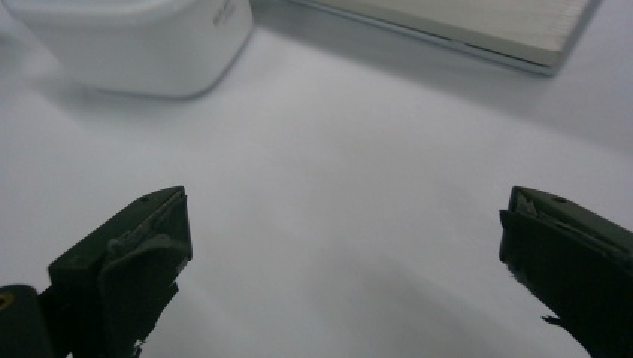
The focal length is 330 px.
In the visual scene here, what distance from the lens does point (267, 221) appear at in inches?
6.16

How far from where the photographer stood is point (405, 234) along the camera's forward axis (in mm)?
145

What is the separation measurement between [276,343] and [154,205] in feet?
0.253

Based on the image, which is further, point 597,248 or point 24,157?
point 24,157

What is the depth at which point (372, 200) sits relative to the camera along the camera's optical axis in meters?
0.157

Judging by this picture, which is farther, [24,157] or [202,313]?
[24,157]

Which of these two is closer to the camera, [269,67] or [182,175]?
[182,175]

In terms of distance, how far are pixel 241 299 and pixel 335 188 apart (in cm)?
6.7

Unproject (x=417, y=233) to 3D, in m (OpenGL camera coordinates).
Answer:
(0.045, -0.025, -0.145)

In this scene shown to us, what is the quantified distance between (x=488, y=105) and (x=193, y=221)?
6.89 inches

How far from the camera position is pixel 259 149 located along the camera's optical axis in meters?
0.184

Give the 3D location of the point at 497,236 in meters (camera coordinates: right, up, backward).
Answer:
(0.079, -0.025, -0.140)

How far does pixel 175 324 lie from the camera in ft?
0.433

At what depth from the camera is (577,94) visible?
0.184m

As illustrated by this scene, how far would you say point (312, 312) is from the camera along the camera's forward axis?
130 millimetres

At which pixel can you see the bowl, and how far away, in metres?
(135, 45), 0.183 metres

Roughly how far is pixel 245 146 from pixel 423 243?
0.108 metres

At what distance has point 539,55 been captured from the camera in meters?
0.190
